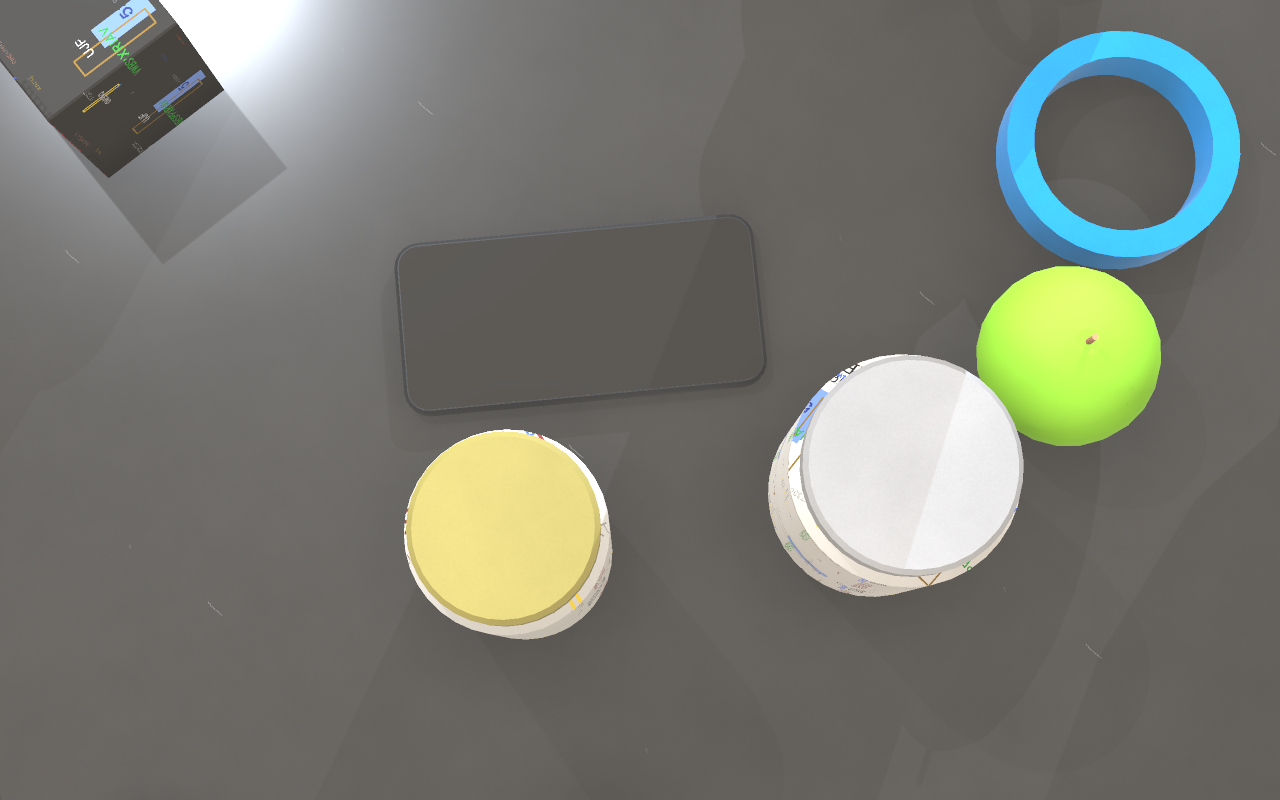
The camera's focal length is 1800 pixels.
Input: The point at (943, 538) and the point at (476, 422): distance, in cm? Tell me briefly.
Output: About 22.3 centimeters apart.
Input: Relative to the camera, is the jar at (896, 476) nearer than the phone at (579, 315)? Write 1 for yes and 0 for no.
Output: 1
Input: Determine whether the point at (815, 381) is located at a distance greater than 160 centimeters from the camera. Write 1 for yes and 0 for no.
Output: 0
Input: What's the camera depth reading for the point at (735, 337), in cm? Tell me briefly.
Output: Approximately 76.7 centimeters.
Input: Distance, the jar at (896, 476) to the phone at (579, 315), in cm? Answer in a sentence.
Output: I get 18.2 centimeters.
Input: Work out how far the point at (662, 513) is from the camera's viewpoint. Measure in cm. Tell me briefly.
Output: Roughly 76.5 centimeters.
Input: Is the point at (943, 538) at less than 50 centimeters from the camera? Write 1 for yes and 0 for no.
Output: 0
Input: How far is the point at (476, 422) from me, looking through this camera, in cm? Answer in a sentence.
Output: The depth is 77.0 centimeters.
